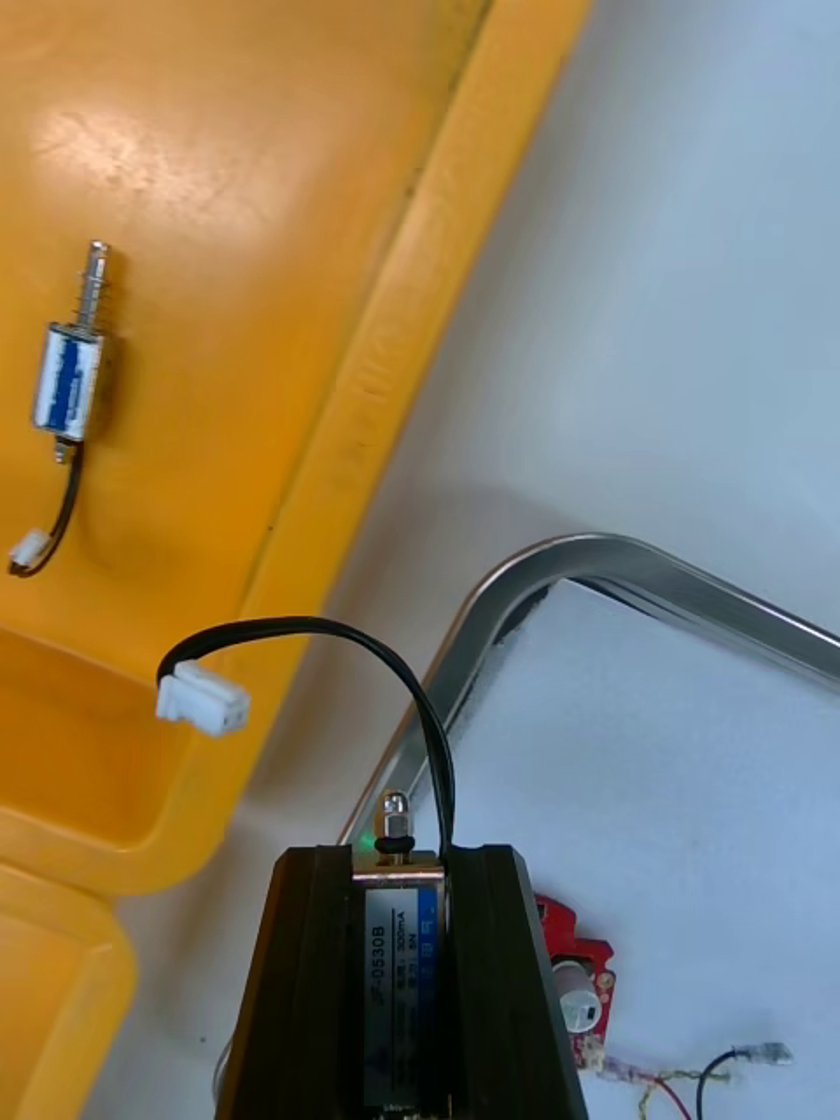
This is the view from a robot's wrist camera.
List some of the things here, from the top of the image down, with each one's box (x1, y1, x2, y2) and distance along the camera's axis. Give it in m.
yellow plastic bin: [0, 0, 586, 896]; 0.192 m
metal tray: [341, 534, 840, 844]; 0.190 m
red circuit board: [536, 894, 616, 1068]; 0.247 m

